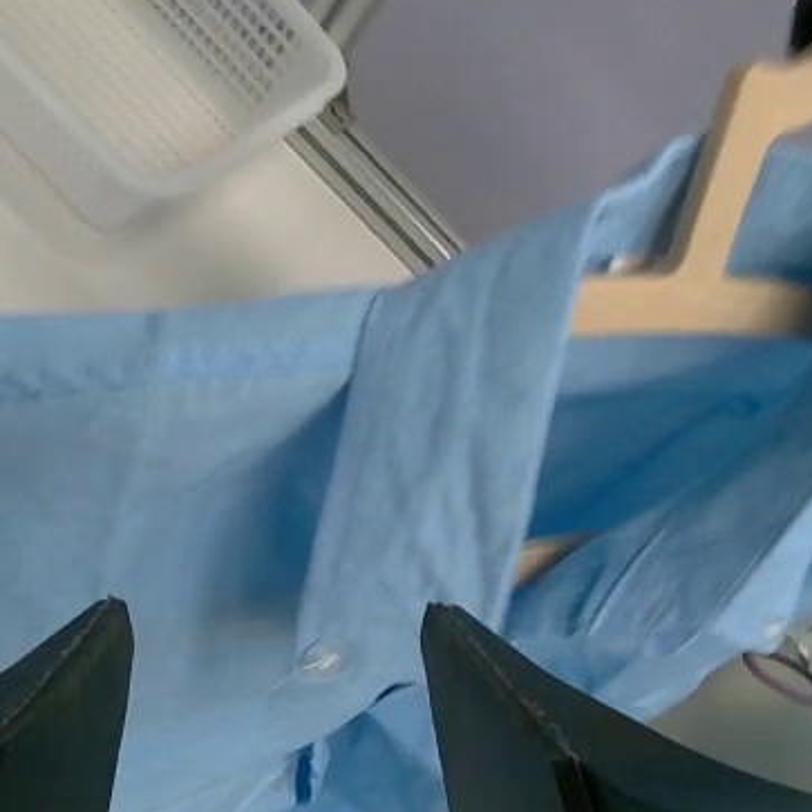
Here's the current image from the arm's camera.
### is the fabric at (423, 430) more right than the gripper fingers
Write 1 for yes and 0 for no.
1

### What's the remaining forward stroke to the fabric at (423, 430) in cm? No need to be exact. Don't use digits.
Six centimetres

